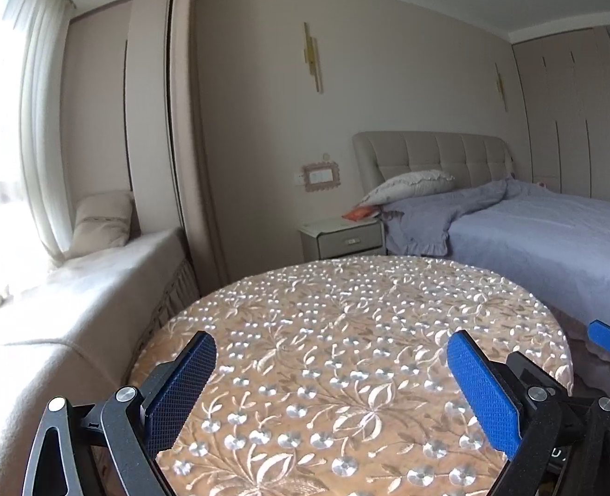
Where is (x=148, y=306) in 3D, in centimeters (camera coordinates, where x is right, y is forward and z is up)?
(-39.6, 63.2, -14.3)

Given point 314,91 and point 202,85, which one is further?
point 314,91

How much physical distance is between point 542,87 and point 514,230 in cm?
297.3

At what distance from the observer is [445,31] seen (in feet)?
6.642

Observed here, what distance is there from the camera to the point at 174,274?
992 millimetres

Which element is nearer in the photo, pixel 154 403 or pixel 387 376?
pixel 154 403

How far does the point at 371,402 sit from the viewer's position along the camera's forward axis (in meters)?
0.288

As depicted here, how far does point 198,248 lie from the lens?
4.201 feet

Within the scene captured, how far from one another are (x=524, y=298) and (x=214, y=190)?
5.835 ft

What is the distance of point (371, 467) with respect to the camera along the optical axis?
0.663 feet

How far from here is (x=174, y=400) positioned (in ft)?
0.256

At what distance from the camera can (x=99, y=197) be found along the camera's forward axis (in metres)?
1.243

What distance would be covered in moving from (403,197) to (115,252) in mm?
1616

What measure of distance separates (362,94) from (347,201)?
0.861 m

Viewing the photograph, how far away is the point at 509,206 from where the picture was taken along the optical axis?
1424 millimetres

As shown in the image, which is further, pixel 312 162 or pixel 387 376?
pixel 312 162

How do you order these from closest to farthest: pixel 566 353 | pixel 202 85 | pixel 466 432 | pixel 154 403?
1. pixel 154 403
2. pixel 466 432
3. pixel 566 353
4. pixel 202 85

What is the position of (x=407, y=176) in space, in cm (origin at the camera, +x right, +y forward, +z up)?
(65.0, 172.2, 46.6)

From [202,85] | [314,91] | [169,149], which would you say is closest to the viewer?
[169,149]

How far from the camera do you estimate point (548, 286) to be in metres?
0.743

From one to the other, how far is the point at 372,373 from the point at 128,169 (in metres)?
1.553

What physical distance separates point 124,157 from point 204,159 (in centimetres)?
49.7

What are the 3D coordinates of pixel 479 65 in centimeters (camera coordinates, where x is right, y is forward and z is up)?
(182.9, 220.0, 202.5)
